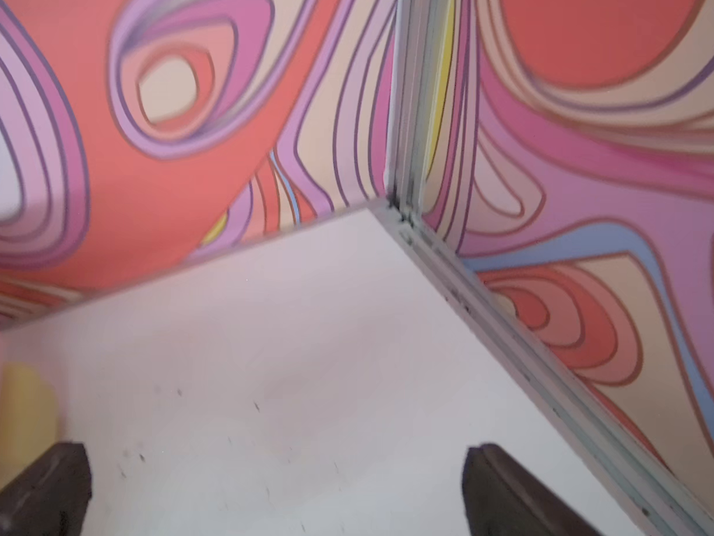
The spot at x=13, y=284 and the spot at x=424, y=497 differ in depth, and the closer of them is the spot at x=424, y=497.
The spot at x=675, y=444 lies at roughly 32.8 centimeters from the camera.
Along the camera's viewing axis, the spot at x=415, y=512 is 28.3 centimeters out.
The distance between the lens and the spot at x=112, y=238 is 40.4 centimeters.
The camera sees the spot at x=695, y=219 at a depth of 26.5 centimeters.
